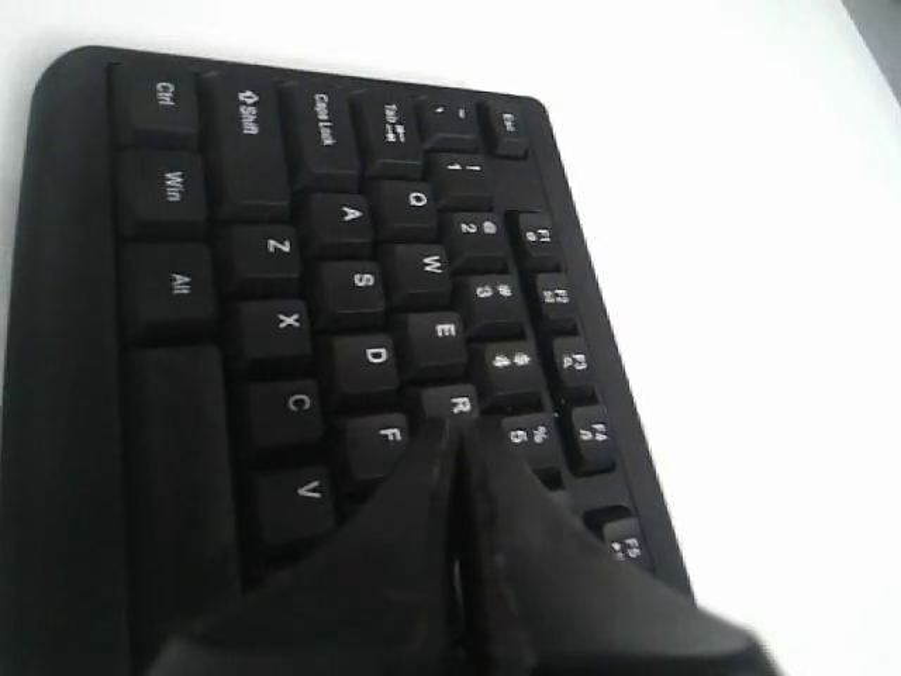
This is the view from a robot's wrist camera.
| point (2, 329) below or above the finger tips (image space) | above |
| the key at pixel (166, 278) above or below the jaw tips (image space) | above |
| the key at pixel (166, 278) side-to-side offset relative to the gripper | 0.060 metres left |
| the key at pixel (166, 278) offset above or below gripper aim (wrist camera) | 0.029 metres up |
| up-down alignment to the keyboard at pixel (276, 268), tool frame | 0.028 metres up |
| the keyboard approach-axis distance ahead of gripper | 0.050 metres |
